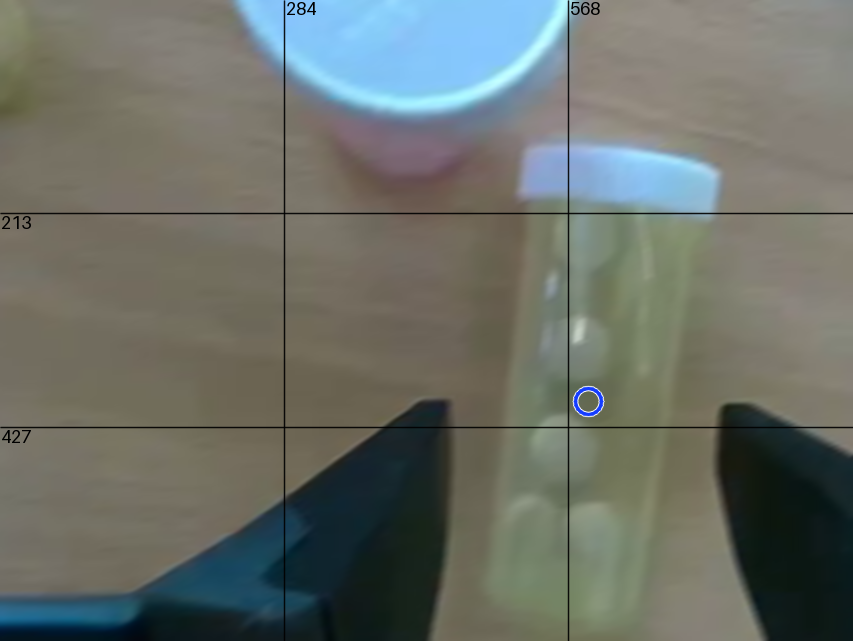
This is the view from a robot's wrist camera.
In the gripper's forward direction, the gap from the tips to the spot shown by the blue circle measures 5 millimetres.
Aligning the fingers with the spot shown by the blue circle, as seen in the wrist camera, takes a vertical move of 3 millimetres up.
